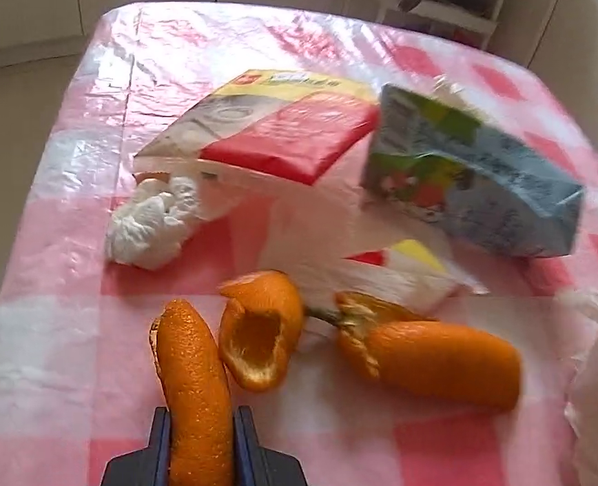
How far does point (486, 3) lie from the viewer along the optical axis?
940mm

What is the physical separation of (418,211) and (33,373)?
19.1cm

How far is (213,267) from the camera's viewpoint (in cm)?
17.5

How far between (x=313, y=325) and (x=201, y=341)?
50 mm

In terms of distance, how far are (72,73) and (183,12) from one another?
852 mm

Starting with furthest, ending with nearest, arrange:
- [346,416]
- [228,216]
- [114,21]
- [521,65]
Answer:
[521,65], [114,21], [228,216], [346,416]

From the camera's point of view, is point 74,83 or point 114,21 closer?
point 74,83

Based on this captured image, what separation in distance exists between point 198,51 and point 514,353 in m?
0.285

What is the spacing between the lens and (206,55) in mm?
295

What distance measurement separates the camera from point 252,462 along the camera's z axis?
8.7cm

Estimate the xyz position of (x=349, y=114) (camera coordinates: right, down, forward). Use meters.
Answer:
(0.026, -0.061, 0.194)

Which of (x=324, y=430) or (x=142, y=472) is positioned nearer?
(x=142, y=472)

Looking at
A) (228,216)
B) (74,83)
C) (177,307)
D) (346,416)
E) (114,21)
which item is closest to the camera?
(177,307)

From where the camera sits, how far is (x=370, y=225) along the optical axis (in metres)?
0.209

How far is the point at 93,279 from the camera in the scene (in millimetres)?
157

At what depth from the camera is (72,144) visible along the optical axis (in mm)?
207

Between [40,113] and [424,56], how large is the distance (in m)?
0.886

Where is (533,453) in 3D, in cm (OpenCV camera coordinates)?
(11.6, 8.8, 15.8)

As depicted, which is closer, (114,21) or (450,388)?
(450,388)

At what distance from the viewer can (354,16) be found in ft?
3.432

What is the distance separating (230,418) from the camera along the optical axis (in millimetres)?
109

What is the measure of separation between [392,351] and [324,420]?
1.38 inches

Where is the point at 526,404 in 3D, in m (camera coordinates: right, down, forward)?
(0.114, 0.069, 0.174)
